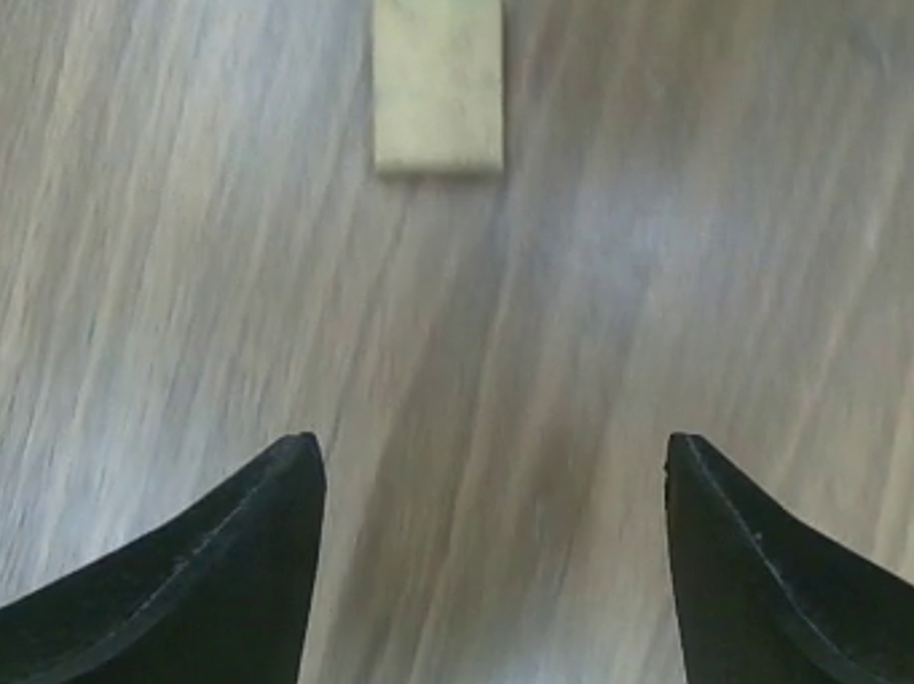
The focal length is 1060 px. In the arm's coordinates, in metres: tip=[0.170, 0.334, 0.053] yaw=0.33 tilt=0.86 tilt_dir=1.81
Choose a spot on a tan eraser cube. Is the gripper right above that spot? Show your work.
Tan eraser cube: pixel (432, 20)
Where the gripper would land: (476, 428)
Error right in the image ≈ -0.006 m
Error up in the image ≈ 0.069 m
Image right, in the arm's axes = (cos(yaw), sin(yaw)) = (cos(0.33), sin(0.33)) = (0.946, 0.324)
Image up, in the arm's axes = (-sin(yaw), cos(yaw)) = (-0.324, 0.946)
Move = error right * image right + error up * image up = -0.006 * (0.946, 0.324) + 0.069 * (-0.324, 0.946) = (-0.028, 0.063) m
Target = tip + move = (0.170, 0.334) + (-0.028, 0.063) = (0.142, 0.397) m
Length of the move = sqrt((-0.028)^2 + 0.063^2) = 0.069 m
Lined up (within 0.02 m)? 0.069 >= 0.02, so no
